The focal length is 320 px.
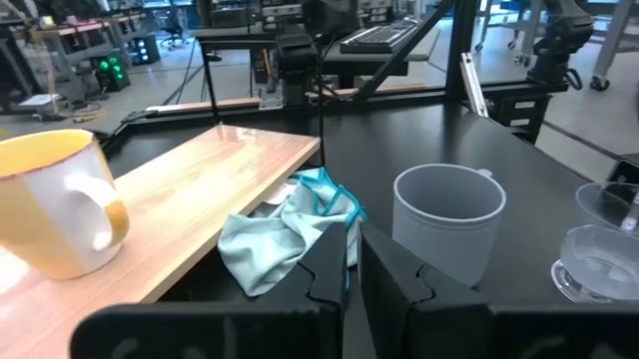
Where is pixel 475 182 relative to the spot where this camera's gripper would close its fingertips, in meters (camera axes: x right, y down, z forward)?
(0.125, -0.019, 0.175)

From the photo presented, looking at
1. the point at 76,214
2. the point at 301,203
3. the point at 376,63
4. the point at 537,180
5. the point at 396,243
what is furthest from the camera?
the point at 376,63

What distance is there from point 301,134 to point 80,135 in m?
0.395

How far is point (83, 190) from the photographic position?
8.90 inches

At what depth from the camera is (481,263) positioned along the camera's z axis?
26.5cm

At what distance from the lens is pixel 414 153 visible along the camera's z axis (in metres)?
0.525

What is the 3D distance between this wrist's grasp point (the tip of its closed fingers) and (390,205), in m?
0.304

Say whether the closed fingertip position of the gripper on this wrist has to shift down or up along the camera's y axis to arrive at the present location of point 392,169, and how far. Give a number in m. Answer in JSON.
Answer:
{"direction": "up", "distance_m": 0.040}

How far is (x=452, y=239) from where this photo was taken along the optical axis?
23.9cm

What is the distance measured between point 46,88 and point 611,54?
7.102 meters

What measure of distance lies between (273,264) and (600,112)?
13.318 feet

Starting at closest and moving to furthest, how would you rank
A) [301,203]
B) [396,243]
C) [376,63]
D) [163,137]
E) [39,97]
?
[396,243] < [301,203] < [163,137] < [376,63] < [39,97]

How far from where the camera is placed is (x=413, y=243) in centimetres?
25.7

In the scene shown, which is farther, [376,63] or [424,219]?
[376,63]

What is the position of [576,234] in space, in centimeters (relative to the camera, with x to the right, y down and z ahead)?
(20.1, 4.1, 25.3)

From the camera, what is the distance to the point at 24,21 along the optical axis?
13.321 feet

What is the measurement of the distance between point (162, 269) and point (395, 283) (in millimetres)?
261

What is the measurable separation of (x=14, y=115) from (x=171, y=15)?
103.52 inches

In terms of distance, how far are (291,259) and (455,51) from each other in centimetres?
63.9

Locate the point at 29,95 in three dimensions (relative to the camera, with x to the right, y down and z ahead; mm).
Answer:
(-3909, -1175, 4272)

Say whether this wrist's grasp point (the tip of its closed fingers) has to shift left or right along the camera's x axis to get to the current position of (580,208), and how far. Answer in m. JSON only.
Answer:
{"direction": "right", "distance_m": 0.189}

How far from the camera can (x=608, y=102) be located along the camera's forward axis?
3.373m

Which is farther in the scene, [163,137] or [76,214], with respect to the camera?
[163,137]

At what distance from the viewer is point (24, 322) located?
0.761 ft

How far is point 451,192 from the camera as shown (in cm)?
30.2

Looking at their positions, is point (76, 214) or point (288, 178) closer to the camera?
point (76, 214)

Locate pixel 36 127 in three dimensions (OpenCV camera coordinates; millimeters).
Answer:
(-3358, -658, 3757)
